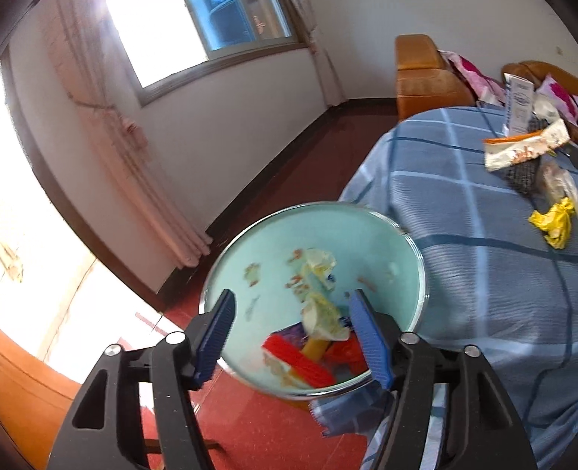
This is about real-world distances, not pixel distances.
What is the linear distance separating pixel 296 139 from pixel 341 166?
21.40 inches

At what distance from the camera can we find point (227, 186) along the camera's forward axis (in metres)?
1.330

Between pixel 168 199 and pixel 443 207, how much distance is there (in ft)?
3.101

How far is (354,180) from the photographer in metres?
0.435

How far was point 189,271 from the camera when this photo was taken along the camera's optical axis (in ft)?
3.708

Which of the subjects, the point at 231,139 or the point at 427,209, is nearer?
the point at 427,209

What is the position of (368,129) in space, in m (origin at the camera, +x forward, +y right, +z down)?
(1.864, 0.727, -0.965)

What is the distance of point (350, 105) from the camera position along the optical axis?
2306 millimetres

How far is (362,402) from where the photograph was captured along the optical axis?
290 millimetres

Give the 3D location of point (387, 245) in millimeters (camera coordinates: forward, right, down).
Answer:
(241, 110, 11)

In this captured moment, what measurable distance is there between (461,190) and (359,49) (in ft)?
8.226

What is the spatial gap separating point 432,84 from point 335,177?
862 mm

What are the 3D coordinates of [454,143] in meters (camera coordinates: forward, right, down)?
(0.283, 0.270, -0.151)

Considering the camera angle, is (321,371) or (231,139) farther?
(231,139)

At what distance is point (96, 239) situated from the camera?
0.707 meters

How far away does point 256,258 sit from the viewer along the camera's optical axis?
0.304 m

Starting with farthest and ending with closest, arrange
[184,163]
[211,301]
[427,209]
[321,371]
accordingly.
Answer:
[184,163], [321,371], [211,301], [427,209]

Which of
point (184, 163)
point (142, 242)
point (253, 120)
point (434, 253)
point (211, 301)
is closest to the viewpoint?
point (434, 253)

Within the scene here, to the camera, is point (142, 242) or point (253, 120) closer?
point (142, 242)

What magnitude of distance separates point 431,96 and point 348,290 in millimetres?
1058

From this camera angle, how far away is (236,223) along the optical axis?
140.5 cm

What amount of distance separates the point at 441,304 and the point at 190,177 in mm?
1196

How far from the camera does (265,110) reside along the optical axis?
148.3 centimetres
